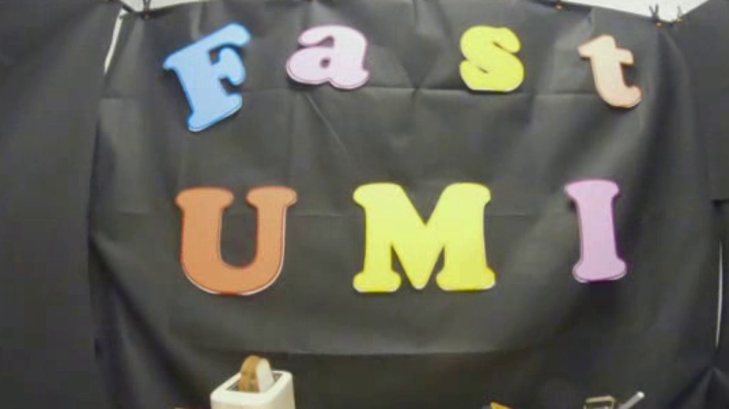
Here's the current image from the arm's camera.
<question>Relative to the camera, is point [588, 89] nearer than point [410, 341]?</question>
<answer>no</answer>
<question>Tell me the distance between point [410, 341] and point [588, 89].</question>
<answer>around 38.1 inches</answer>
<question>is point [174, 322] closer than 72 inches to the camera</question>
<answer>yes</answer>
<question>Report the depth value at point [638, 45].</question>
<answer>around 47.8 inches</answer>
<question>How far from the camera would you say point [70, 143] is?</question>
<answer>around 40.4 inches</answer>
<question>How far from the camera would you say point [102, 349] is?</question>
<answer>around 38.9 inches</answer>
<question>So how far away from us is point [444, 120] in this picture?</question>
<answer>around 45.3 inches</answer>
